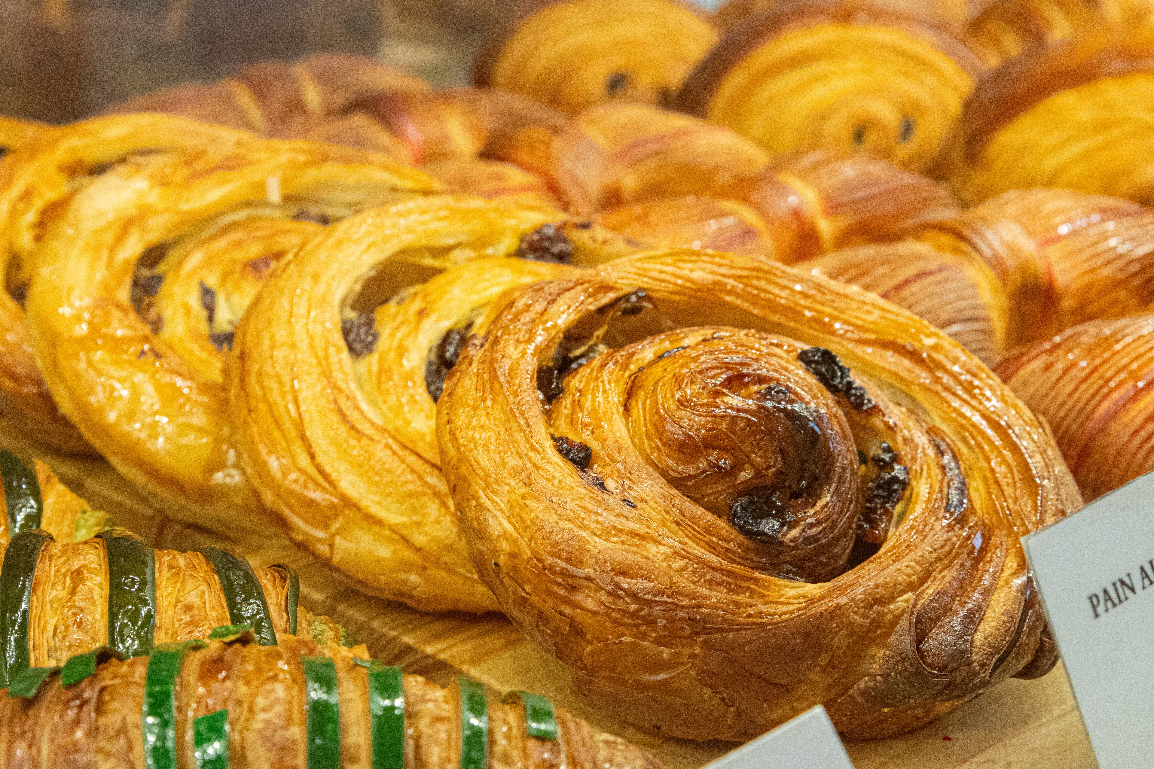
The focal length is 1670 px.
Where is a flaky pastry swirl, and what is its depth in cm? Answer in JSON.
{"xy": [751, 495], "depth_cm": 29.0}
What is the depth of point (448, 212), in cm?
35.3
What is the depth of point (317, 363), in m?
0.33
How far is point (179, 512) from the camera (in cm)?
35.3
